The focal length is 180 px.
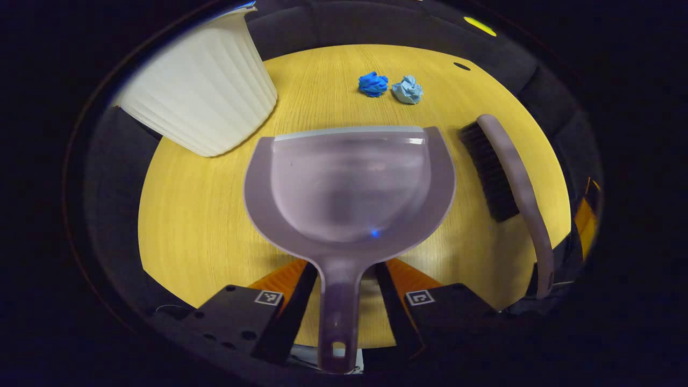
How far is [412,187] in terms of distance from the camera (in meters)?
0.16

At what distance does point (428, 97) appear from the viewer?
0.707 ft

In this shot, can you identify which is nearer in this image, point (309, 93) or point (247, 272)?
point (247, 272)

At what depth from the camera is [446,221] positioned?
16.2 cm

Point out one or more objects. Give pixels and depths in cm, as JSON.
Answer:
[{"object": "mauve plastic dustpan", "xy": [349, 183], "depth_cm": 17.0}]

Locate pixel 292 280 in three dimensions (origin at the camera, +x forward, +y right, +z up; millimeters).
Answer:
(100, -34, -64)

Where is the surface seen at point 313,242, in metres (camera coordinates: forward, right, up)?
(0.148, -0.027, -0.047)

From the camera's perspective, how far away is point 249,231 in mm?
182

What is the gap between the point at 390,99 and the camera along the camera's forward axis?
0.22 m

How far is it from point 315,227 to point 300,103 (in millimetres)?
219

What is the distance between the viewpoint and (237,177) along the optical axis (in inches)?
8.10

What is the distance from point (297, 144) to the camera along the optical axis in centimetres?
17.3

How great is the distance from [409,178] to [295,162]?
12.0cm

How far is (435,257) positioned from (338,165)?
0.15 m

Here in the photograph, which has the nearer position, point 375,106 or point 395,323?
point 395,323

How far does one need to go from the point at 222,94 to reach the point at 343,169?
174 millimetres

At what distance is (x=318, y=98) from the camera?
23.1 centimetres
